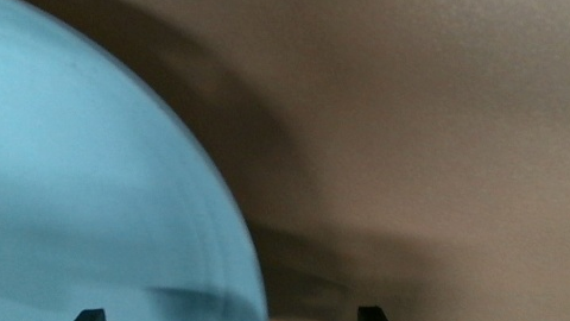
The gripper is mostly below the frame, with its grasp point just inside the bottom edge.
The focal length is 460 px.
If I wanted my jaws lined up with the blue plate at pixel (36, 195), how far would I slide sideways?
Answer:
62 millimetres left
